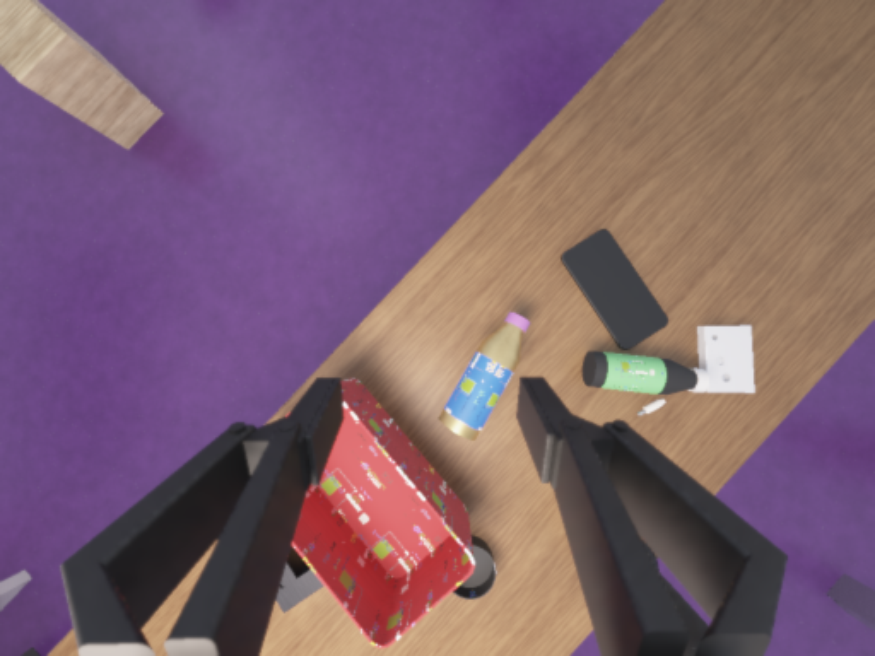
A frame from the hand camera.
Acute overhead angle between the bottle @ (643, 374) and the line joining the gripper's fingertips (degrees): 6°
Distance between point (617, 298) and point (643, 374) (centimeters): 10.8 cm
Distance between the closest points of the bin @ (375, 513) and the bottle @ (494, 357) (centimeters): 5.4 cm
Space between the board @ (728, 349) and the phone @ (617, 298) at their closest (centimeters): 4.2 cm
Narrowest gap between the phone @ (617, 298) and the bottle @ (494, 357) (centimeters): 9.1 cm
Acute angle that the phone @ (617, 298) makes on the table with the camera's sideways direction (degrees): 58°
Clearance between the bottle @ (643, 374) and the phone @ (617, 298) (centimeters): 1.1 cm
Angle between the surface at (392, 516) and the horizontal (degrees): 0°
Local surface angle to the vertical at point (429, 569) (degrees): 0°
